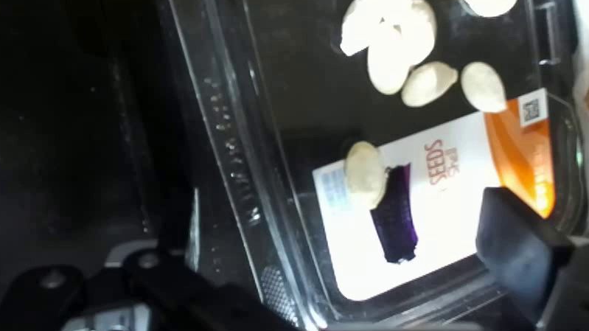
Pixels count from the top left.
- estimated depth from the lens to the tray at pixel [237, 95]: 16.3 centimetres.
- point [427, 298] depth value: 21.0 centimetres.
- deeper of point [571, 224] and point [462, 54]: Point [571, 224].
